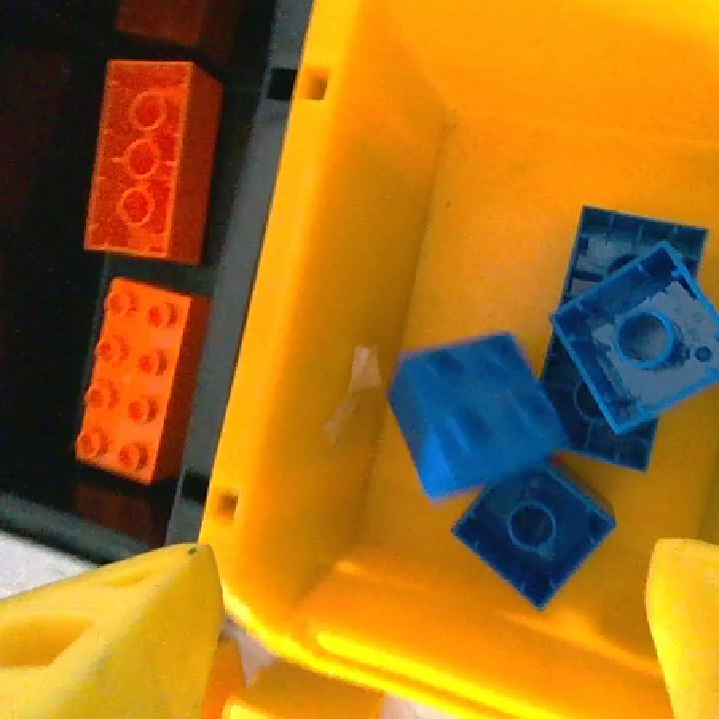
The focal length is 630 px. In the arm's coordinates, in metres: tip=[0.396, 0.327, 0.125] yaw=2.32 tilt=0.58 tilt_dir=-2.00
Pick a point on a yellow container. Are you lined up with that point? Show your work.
Yellow container: at (483, 96)
Going straight down, the gripper lands at: (501, 487)
Offset right in the image ≈ -0.003 m
Offset up in the image ≈ 0.109 m
Image right, in the arm's axes = (cos(yaw), sin(yaw)) = (cos(2.32), sin(2.32)) = (-0.681, 0.732)
Image up, in the arm's axes = (-sin(yaw), cos(yaw)) = (-0.732, -0.681)
Move = offset right × image right + offset up × image up = -0.003 × (-0.681, 0.732) + 0.109 × (-0.732, -0.681) = (-0.078, -0.076) m
New position = tip + move = (0.396, 0.327) + (-0.078, -0.076) = (0.318, 0.251) m
Length of the move = √((-0.078)² + (-0.076)²) = 0.109 m
Lined up (within 0.02 m)? 0.109 ≥ 0.02, so no
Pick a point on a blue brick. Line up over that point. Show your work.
Blue brick: at (646, 340)
Going straight down, the gripper lands at: (501, 487)
Offset right in the image ≈ 0.037 m
Offset up in the image ≈ 0.038 m
Image right, in the arm's axes = (cos(yaw), sin(yaw)) = (cos(2.32), sin(2.32)) = (-0.681, 0.732)
Image up, in the arm's axes = (-sin(yaw), cos(yaw)) = (-0.732, -0.681)
Move = offset right × image right + offset up × image up = 0.037 × (-0.681, 0.732) + 0.038 × (-0.732, -0.681) = (-0.053, 0.001) m
New position = tip + move = (0.396, 0.327) + (-0.053, 0.001) = (0.343, 0.328) m
Length of the move = √((-0.053)² + 0.001²) = 0.053 m
Lined up before the move (within 0.02 m)? 0.053 ≥ 0.02, so no
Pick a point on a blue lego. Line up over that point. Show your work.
Blue lego: at (477, 416)
Going straight down, the gripper lands at: (501, 487)
Offset right in the image ≈ -0.003 m
Offset up in the image ≈ 0.020 m
Image right, in the arm's axes = (cos(yaw), sin(yaw)) = (cos(2.32), sin(2.32)) = (-0.681, 0.732)
Image up, in the arm's axes = (-sin(yaw), cos(yaw)) = (-0.732, -0.681)
Move = offset right × image right + offset up × image up = -0.003 × (-0.681, 0.732) + 0.020 × (-0.732, -0.681) = (-0.013, -0.016) m
New position = tip + move = (0.396, 0.327) + (-0.013, -0.016) = (0.383, 0.311) m
Length of the move = √((-0.013)² + (-0.016)²) = 0.021 m
Lined up before the move (within 0.02 m)? 0.021 ≥ 0.02, so no
